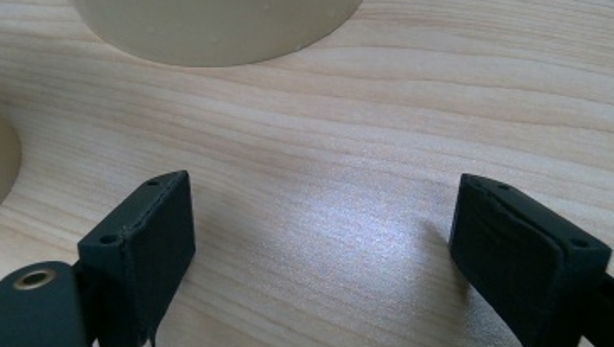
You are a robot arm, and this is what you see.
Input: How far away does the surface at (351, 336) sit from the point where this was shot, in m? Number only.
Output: 0.092
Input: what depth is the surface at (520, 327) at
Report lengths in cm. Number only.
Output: 7.0
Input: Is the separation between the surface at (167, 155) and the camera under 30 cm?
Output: yes
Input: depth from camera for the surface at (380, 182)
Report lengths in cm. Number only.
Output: 11.5
